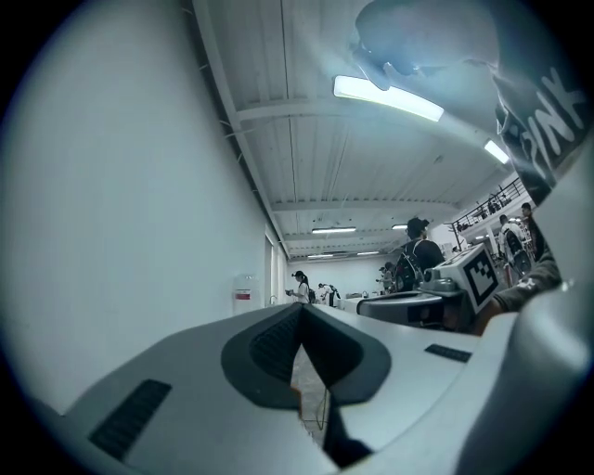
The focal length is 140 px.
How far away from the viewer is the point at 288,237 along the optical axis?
3.992 m

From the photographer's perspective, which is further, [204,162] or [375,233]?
[375,233]

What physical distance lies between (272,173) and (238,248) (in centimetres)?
128.2

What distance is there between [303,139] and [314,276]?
3779 millimetres

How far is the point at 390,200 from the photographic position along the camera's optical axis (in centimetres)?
288.5

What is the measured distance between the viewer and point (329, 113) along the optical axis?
1.130 m

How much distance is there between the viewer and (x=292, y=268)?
174.31 inches

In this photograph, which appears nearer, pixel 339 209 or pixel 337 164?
pixel 337 164

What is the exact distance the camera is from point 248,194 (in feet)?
7.030

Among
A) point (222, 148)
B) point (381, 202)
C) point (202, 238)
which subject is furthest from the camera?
point (381, 202)

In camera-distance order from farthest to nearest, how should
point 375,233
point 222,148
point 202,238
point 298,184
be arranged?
point 375,233
point 298,184
point 222,148
point 202,238

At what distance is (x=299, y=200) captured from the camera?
2.863 m

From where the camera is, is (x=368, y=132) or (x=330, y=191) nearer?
(x=368, y=132)

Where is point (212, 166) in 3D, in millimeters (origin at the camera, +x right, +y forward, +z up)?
(-823, 1158, 702)

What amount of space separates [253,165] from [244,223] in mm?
822

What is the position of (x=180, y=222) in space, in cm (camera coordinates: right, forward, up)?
(-78.3, 78.6, 11.0)

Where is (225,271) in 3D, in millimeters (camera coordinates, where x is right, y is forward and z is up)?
(-723, 1328, -338)

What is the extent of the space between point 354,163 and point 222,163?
1.840 m

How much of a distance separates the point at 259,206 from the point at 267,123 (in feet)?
5.182

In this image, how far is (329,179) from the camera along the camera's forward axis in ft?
7.502

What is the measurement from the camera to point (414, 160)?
1721 millimetres

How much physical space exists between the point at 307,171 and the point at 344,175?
2.125ft

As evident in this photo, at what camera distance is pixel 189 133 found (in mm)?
780
